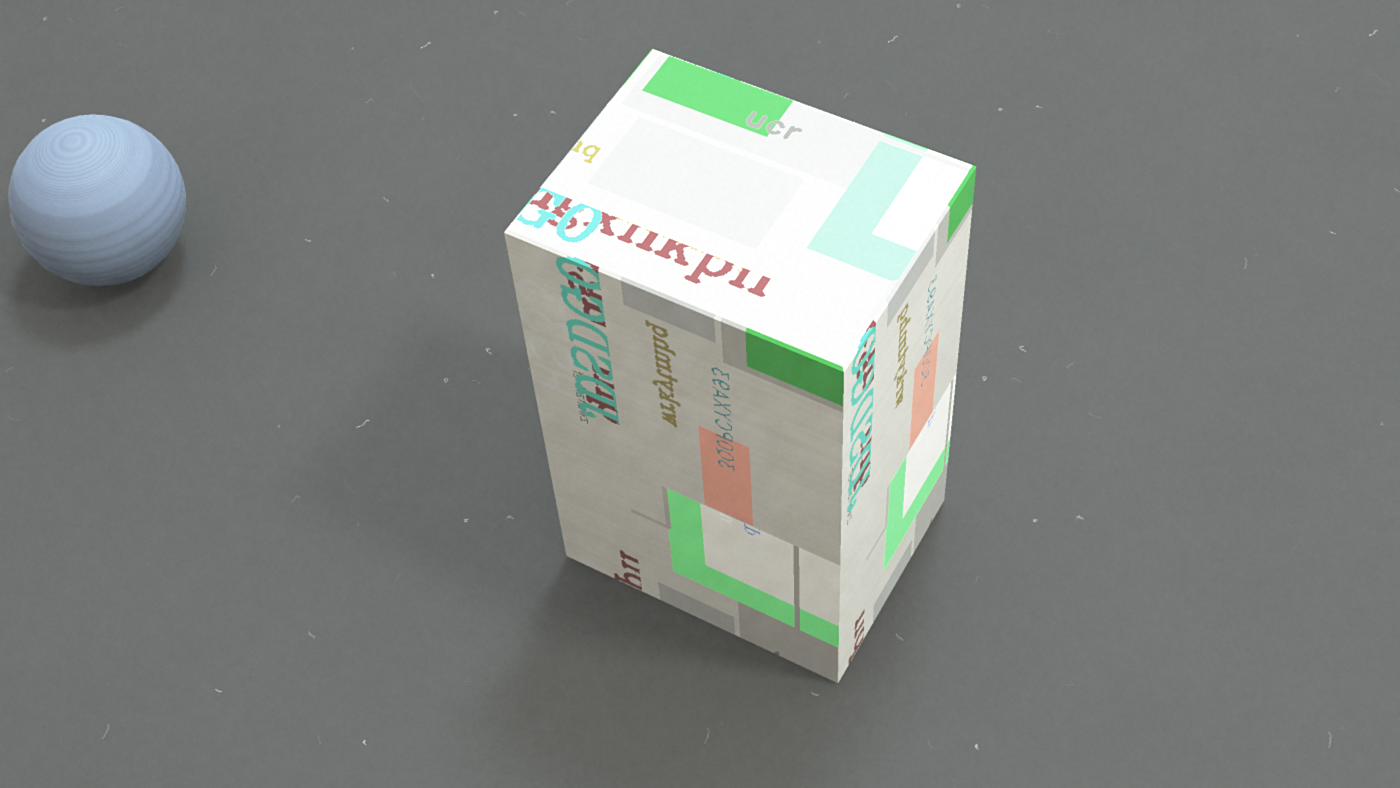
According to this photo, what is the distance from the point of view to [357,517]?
0.605 metres

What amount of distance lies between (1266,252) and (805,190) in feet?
0.785

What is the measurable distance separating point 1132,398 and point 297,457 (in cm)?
26.5

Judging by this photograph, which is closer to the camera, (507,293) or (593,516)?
(593,516)

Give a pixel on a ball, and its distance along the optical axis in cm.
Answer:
(97,200), 62.4 cm

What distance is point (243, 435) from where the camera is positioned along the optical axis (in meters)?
0.626

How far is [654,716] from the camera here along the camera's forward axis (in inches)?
22.02

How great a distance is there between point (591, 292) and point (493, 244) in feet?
0.665

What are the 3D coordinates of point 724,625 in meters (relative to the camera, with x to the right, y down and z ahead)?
(0.007, 0.068, 0.572)

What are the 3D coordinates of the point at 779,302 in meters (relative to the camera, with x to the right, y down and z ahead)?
(0.019, -0.021, 0.455)

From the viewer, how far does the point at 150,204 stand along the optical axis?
2.080 feet

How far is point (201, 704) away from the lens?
0.569 meters

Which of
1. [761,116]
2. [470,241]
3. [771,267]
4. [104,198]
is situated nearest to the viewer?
[771,267]

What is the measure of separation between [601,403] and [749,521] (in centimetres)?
5.0

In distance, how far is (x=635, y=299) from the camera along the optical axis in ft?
1.527

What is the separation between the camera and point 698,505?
1.724 ft

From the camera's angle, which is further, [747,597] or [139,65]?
[139,65]

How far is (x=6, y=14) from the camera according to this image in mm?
751
